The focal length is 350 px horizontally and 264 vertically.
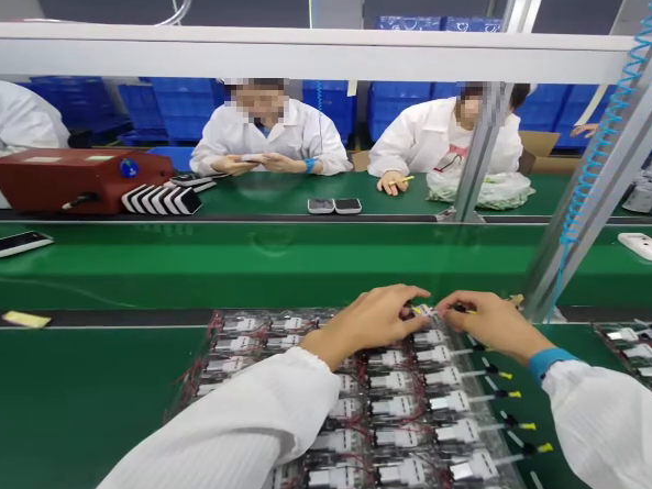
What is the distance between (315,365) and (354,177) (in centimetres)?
85.3

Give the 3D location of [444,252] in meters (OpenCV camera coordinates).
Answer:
(0.438, 0.037, 1.261)

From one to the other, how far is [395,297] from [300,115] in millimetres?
874

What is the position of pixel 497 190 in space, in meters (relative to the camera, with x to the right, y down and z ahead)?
(0.444, -0.182, 0.838)

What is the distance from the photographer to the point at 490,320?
0.377 meters

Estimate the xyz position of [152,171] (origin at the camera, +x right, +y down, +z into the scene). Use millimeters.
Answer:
(-471, -266, 969)

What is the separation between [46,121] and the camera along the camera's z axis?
1196 mm

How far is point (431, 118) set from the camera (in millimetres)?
992

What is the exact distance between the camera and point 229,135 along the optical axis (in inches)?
42.88

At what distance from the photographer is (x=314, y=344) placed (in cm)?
38.1

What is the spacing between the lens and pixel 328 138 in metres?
1.065

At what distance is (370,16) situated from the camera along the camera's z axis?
3147mm

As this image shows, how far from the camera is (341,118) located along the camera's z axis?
3.480 m

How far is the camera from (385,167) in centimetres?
105.0
